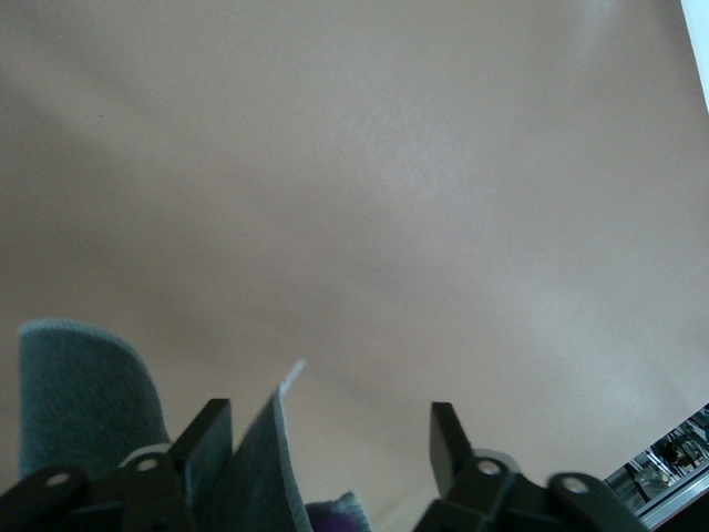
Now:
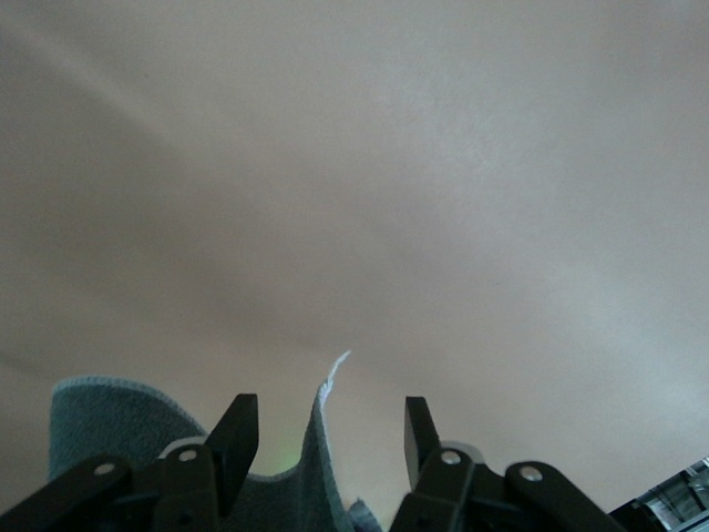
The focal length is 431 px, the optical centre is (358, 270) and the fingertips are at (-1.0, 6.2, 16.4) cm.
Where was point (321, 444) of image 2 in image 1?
[281, 448]
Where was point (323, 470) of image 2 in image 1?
[281, 469]
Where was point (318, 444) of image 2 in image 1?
[277, 447]
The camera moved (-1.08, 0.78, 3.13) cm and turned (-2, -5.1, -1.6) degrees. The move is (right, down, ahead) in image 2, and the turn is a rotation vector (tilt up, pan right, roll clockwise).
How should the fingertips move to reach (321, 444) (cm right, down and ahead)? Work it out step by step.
In image 1: (281, 448)
Lens distortion: too large to triangulate
Depth ≈ 14.9 cm
Right of the camera = (x - centre x) · depth / focal length = (321 - 358) · 14.9 / 431 = -1.3 cm
Down from the camera = (y - centre y) · depth / focal length = (444 - 270) · 14.9 / 431 = 6.0 cm
From the fingertips = (right, down, depth) - fingertips = (-1.3, 6.0, 14.9) - (-1.0, 6.2, 16.4) = (-0.3, -0.2, -1.5) cm
Is that point where the fingertips would close? yes
